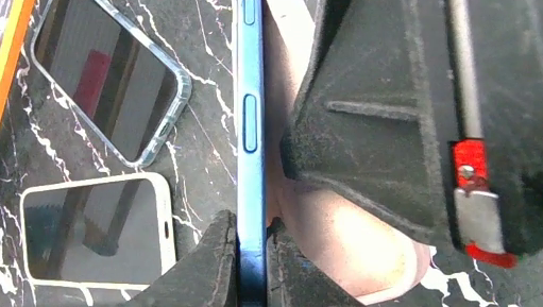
the point at (x=66, y=138) vs the point at (x=454, y=9) nearer - the point at (x=454, y=9)
sensor-to-blue phone near (x=250, y=125) distance - 12.7cm
the point at (x=383, y=250) depth value - 14.8cm
depth of the point at (x=164, y=125) - 29.0cm
